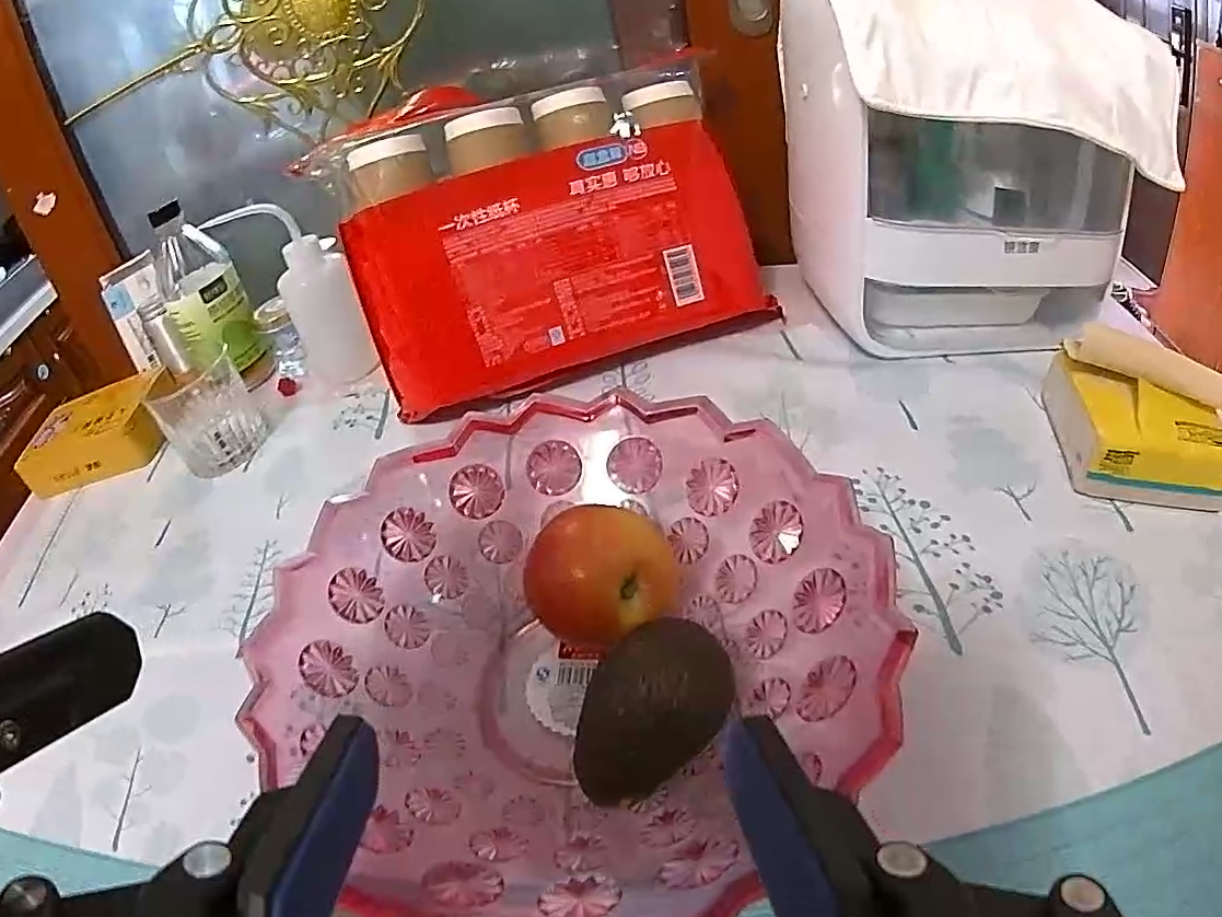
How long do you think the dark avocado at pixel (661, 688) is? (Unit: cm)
7.6 centimeters
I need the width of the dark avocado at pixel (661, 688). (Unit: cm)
5.1 centimeters
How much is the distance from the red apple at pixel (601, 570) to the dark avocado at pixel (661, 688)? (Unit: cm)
6.2 centimeters
